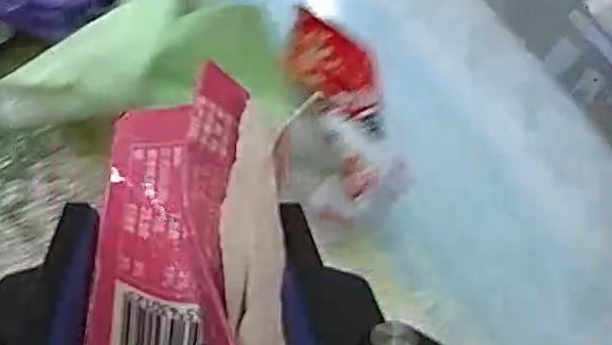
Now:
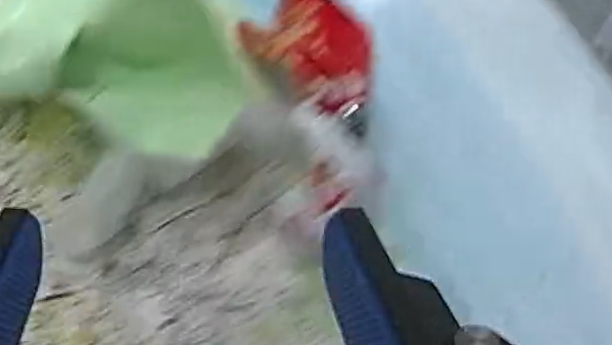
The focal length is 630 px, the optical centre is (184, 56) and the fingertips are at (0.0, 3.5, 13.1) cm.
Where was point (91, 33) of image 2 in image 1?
[164, 57]
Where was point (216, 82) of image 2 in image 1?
[266, 97]
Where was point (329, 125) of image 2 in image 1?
[354, 128]
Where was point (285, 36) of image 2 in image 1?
[303, 59]
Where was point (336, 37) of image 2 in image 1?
[348, 59]
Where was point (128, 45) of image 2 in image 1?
[192, 67]
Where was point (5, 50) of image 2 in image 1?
[97, 72]
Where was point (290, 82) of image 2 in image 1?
[316, 96]
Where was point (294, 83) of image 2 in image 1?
[320, 97]
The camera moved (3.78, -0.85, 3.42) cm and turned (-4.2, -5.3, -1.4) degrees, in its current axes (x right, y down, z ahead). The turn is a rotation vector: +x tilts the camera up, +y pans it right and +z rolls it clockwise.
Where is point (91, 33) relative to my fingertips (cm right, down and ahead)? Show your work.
Same point in image 1: (164, 57)
Lens distortion: small
Corrected for the turn = (164, 57) rotated by (4.2, 5.3, 1.4) degrees = (223, 11)
Disparity in x = 223 − 91 = 132 px
Pixels from centre = 223 − 184 = 39 px
Depth = (focal length × move right − pixels from centre × move ahead) ÷ disparity = (630 × 3.78 − 39 × 3.42) ÷ 132 = (2381.4 − 133.38) ÷ 132 = 2248.02 ÷ 132 = 17.0 cm
Right of the camera = (x − centre x) × depth ÷ focal length = (91 − 184) × 17.0 ÷ 630 = -2.5 cm
Down from the camera = (y − centre y) × depth ÷ focal length = (33 − 56) × 17.0 ÷ 630 = -0.6 cm
From the fingertips = (right, down, depth) − fingertips = (-2.5, -0.6, 17.0) − (0.0, 3.5, 13.1) = (-2.5, -4.1, 3.9) cm
If I closed now, would that point be between the fingertips? no
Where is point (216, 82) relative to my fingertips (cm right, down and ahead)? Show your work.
Same point in image 1: (266, 97)
Lens distortion: small
Corrected for the turn = (266, 97) rotated by (4.2, 5.3, 1.4) degrees = (325, 54)
Disparity in x = 325 − 216 = 109 px
Pixels from centre = 325 − 184 = 141 px
Depth = (focal length × move right − pixels from centre × move ahead) ÷ disparity = (630 × 3.78 − 141 × 3.42) ÷ 109 = (2381.4 − 482.22) ÷ 109 = 1899.18 ÷ 109 = 17.4 cm
Right of the camera = (x − centre x) × depth ÷ focal length = (216 − 184) × 17.4 ÷ 630 = 0.9 cm
Down from the camera = (y − centre y) × depth ÷ focal length = (82 − 56) × 17.4 ÷ 630 = 0.7 cm
From the fingertips = (right, down, depth) − fingertips = (0.9, 0.7, 17.4) − (0.0, 3.5, 13.1) = (0.9, -2.8, 4.3) cm
If I closed now, would that point be between the fingertips? no
